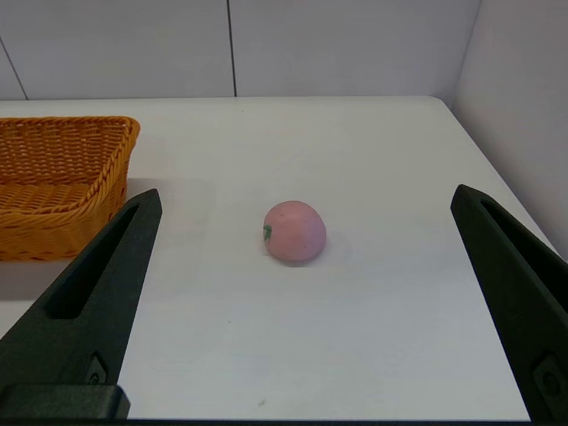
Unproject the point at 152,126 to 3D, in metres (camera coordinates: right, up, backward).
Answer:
(-0.216, 0.141, -0.620)

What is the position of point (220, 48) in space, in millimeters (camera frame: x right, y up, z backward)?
(-108, 281, -647)

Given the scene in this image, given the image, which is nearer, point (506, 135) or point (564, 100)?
point (564, 100)

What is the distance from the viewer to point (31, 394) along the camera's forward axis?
0.193 ft

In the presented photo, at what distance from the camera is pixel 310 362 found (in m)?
0.293

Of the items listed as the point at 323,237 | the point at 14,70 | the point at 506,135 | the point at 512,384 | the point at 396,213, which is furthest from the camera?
the point at 14,70

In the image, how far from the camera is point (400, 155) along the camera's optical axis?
1.775ft

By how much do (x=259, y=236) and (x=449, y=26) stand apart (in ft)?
1.617

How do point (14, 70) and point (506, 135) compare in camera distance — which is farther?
point (14, 70)

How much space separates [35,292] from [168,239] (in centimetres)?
13.2

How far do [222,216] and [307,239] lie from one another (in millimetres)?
126

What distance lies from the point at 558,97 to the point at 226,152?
408 mm

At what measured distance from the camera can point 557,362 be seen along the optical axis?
7.8 centimetres

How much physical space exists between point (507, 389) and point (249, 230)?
0.865ft

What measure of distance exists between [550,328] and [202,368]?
10.19 inches

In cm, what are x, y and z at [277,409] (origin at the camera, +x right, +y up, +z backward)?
(-0.5, -13.8, -26.5)

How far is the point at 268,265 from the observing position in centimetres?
37.4

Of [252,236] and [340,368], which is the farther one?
[252,236]

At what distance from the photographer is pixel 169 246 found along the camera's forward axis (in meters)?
0.396

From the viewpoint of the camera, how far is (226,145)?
1.861 feet

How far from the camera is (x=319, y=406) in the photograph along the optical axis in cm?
26.7

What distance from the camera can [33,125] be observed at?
17.21 inches

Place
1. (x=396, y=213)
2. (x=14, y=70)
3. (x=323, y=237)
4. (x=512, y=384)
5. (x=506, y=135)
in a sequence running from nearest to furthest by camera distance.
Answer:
(x=512, y=384)
(x=323, y=237)
(x=396, y=213)
(x=506, y=135)
(x=14, y=70)
